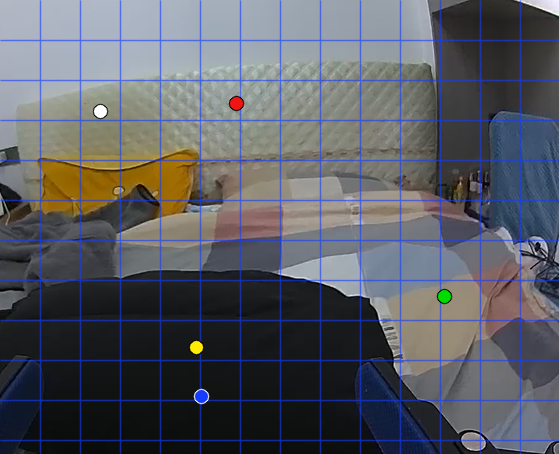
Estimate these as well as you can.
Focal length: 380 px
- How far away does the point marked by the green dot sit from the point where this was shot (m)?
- 0.686 m
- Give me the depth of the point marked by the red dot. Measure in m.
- 1.321 m
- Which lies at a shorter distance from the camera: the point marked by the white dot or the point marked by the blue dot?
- the point marked by the blue dot
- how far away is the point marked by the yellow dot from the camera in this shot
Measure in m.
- 0.345 m
